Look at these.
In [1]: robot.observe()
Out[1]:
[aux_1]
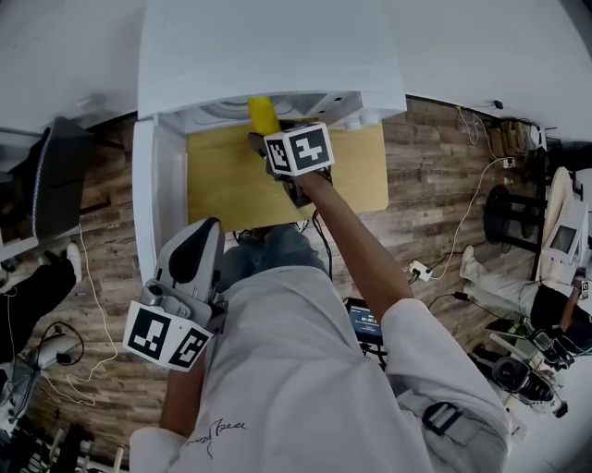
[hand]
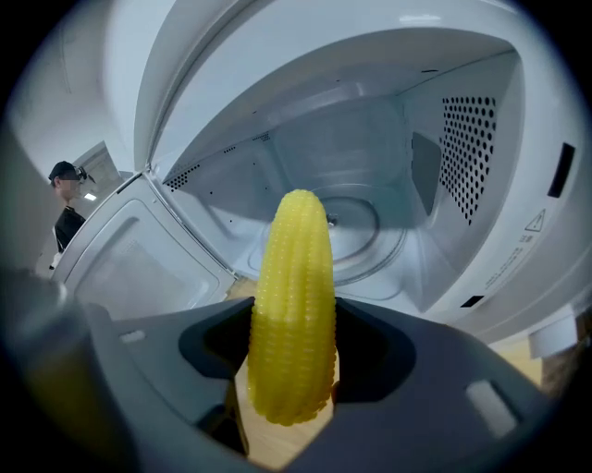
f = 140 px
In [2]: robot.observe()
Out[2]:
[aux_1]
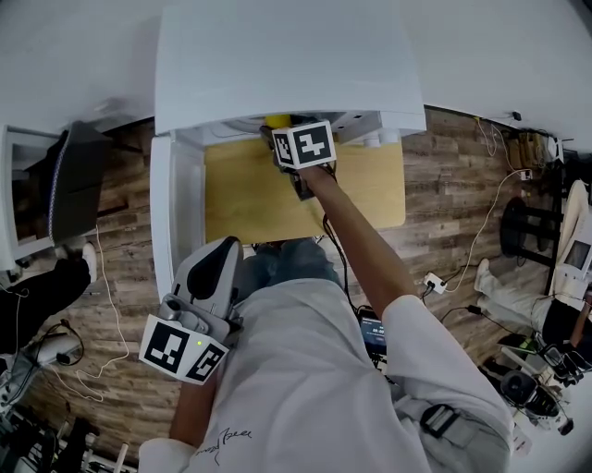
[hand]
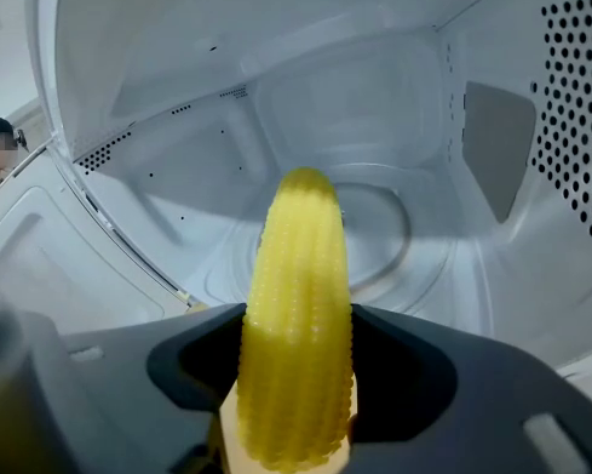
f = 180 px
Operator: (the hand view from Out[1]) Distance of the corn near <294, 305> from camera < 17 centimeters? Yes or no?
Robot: Yes
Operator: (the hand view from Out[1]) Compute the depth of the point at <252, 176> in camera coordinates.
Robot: About 29.5 centimeters
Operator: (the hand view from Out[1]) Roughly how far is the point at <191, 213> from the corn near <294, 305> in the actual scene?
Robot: About 19.9 centimeters
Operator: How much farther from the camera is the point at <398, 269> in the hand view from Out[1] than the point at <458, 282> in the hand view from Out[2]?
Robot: 2.9 centimeters
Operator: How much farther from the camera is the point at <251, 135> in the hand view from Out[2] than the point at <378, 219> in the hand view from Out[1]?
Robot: 7.3 centimeters
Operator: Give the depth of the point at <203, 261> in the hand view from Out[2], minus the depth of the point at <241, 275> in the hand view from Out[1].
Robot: -4.1 centimeters
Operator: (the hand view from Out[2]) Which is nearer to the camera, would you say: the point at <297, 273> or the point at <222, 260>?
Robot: The point at <297, 273>
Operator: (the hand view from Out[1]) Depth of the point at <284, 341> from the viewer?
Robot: About 6.5 centimeters
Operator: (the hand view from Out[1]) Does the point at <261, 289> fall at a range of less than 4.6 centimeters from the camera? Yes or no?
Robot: No
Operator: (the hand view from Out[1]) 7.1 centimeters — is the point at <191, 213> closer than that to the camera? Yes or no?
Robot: No
